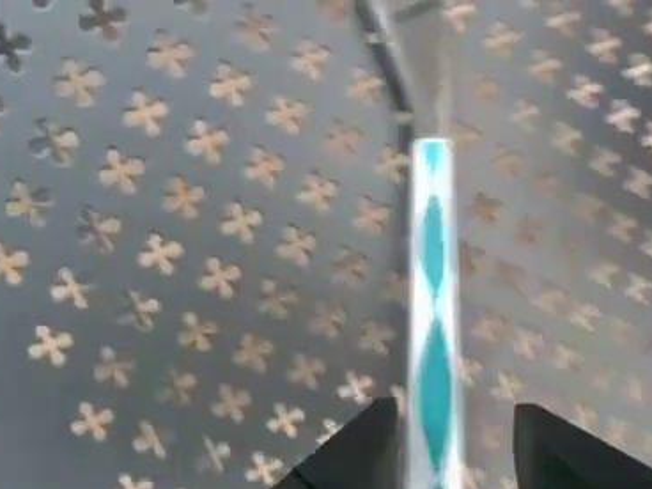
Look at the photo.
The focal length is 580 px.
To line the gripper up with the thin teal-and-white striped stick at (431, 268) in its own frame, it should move 0.2 inches to the left and 1.0 inches up.
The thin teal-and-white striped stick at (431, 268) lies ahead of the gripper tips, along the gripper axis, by 0.7 inches.
